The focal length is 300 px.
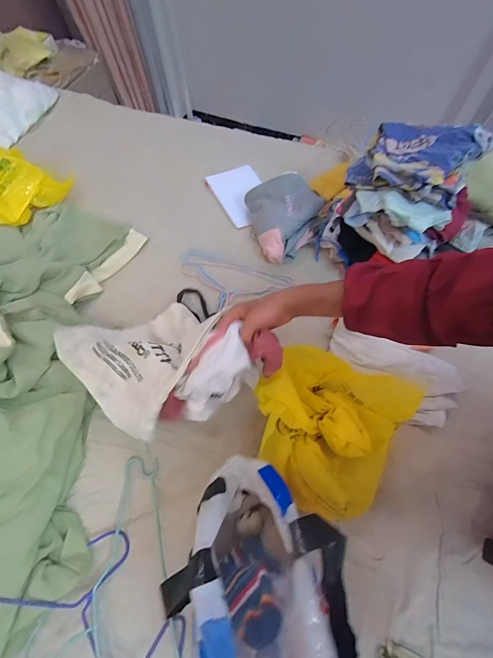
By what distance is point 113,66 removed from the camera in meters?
1.523

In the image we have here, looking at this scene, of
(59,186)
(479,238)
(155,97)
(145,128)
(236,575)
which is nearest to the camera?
(236,575)

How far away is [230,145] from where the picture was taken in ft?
3.488

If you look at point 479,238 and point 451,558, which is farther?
point 479,238

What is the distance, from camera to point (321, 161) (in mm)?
991

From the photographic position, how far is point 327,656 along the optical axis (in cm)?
28.5

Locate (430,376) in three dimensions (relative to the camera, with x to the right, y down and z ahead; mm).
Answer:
(372, 95, 595)

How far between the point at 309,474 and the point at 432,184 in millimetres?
516

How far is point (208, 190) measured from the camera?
2.842 feet

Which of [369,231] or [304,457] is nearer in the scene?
[304,457]

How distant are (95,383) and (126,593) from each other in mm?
342

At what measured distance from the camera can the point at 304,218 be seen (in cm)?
70.0

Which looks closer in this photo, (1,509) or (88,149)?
(1,509)

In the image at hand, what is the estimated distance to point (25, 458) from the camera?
53.5cm

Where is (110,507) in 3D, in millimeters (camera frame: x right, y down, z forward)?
(-247, 323, 555)

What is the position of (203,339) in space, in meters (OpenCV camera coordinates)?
(-0.064, 0.014, 0.447)

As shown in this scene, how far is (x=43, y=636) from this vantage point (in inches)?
18.96

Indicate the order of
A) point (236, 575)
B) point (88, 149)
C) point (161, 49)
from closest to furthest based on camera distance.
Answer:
1. point (236, 575)
2. point (88, 149)
3. point (161, 49)

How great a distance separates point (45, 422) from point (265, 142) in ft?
3.396

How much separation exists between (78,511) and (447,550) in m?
0.649

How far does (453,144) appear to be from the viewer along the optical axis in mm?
524

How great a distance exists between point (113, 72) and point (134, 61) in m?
0.137

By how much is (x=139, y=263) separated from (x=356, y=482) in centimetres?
67.8
